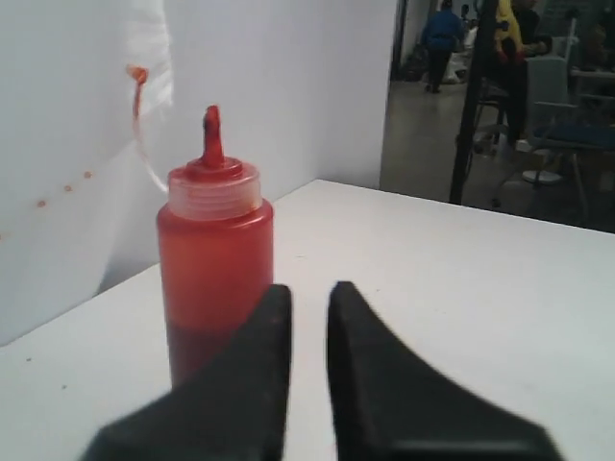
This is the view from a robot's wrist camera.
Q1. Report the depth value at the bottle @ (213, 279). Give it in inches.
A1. 10.7 inches

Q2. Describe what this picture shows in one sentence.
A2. A red squeeze bottle stands on a white surface beside a white panel, with dark gripper fingers in front and people and chairs in the dim background.

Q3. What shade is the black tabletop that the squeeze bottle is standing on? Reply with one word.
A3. White

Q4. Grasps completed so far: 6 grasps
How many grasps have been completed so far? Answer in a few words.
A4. 6 grasps

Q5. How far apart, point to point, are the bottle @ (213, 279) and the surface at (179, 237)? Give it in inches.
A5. 1.2 inches

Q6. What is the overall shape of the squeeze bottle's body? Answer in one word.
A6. Cylindrical

